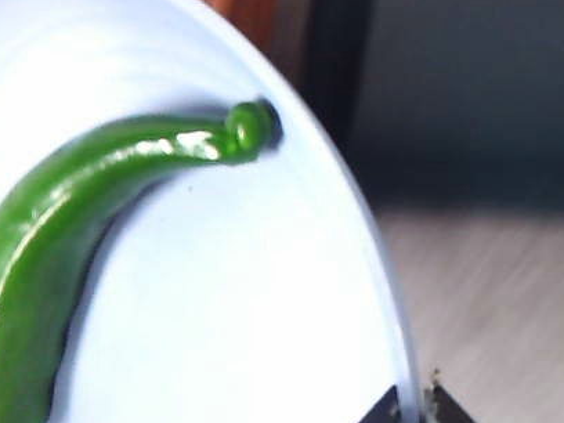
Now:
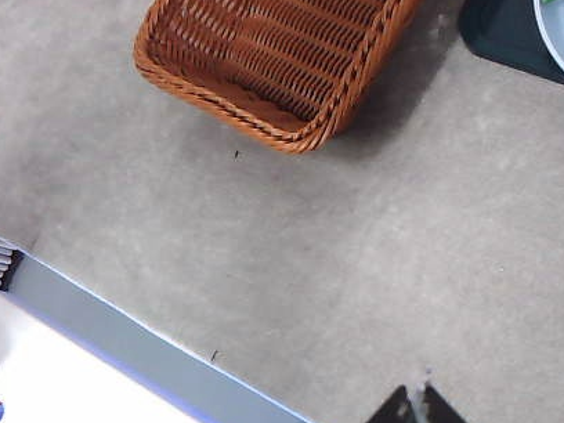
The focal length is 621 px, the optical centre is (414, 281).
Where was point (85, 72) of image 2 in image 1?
out of view
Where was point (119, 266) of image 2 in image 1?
out of view
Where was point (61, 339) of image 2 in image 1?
out of view
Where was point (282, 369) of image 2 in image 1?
out of view
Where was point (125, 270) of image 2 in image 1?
out of view
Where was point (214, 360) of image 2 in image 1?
out of view
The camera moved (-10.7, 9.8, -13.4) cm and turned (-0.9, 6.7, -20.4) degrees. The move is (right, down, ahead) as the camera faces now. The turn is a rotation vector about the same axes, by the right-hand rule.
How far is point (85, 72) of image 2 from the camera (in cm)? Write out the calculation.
Match in image 1: out of view, so can't triangulate
Estimated depth ≈ 56.9 cm
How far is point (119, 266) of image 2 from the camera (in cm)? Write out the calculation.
Match in image 1: out of view, so can't triangulate
Estimated depth ≈ 51.1 cm
